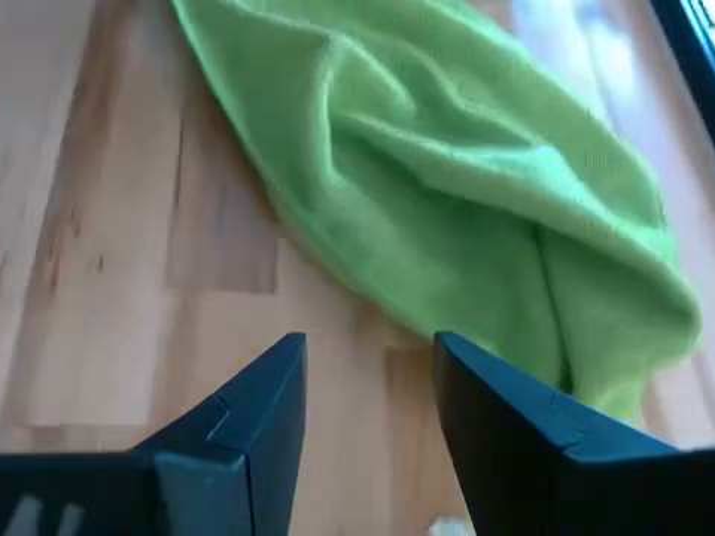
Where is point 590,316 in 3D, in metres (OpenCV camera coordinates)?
(0.094, 0.020, 0.200)

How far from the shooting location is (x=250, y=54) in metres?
0.213

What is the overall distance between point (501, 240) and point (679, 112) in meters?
0.245

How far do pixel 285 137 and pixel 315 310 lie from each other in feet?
0.245

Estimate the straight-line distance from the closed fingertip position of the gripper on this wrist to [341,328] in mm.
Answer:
85

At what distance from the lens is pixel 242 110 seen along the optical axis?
209 millimetres

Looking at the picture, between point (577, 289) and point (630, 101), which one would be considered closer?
point (577, 289)

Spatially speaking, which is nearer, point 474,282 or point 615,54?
point 474,282

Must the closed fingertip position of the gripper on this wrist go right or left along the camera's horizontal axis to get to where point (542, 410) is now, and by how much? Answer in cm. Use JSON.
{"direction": "right", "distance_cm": 2.2}

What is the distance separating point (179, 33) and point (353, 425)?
0.193 meters

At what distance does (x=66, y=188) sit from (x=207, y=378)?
0.293 feet

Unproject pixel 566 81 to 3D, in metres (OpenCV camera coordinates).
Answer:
(0.136, -0.122, 0.323)

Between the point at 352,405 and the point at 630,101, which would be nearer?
the point at 352,405

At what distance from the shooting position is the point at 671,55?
0.393 m

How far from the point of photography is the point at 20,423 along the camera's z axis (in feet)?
0.461

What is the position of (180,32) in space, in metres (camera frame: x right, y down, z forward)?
(-0.084, -0.112, 0.223)

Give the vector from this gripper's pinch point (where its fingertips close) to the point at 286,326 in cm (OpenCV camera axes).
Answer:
(-3.2, 0.4, 7.6)

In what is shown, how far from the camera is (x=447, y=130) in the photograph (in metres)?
0.234

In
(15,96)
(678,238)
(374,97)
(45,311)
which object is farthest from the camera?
(678,238)

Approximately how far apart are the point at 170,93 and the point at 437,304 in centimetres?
14.8

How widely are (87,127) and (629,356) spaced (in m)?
0.235

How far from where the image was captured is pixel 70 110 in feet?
0.611

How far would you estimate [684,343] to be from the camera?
0.645 ft

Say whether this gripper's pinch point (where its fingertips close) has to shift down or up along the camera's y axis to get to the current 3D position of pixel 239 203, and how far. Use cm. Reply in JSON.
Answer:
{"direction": "up", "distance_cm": 4.6}

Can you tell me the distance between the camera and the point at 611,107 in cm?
33.1

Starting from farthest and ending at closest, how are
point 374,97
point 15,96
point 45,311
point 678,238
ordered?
point 678,238, point 374,97, point 15,96, point 45,311

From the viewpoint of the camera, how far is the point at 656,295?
198mm
